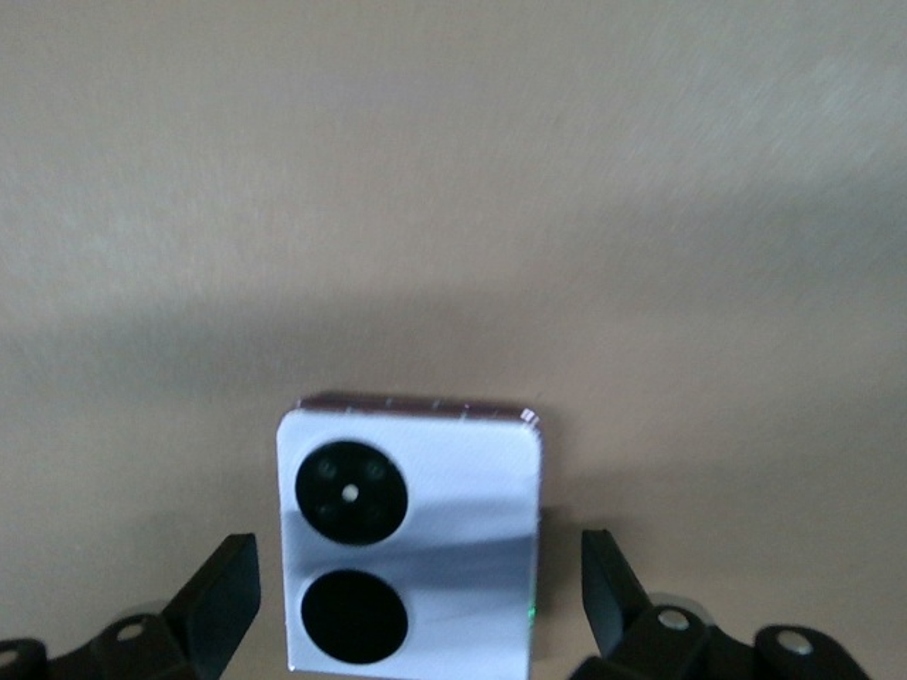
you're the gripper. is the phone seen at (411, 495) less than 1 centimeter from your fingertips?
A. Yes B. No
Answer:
B. No
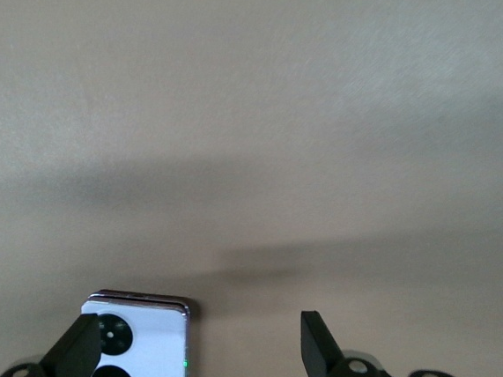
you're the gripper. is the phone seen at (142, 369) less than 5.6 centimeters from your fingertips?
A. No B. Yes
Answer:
A. No
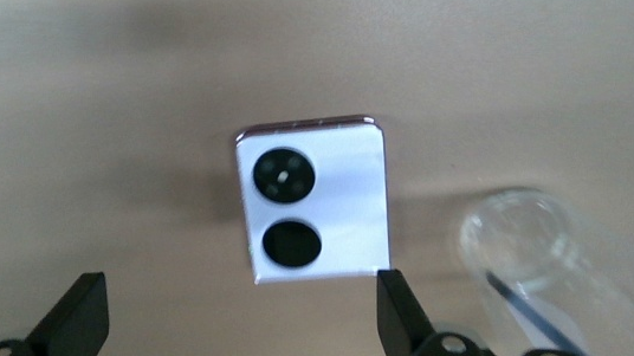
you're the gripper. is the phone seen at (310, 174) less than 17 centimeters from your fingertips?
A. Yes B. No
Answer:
A. Yes
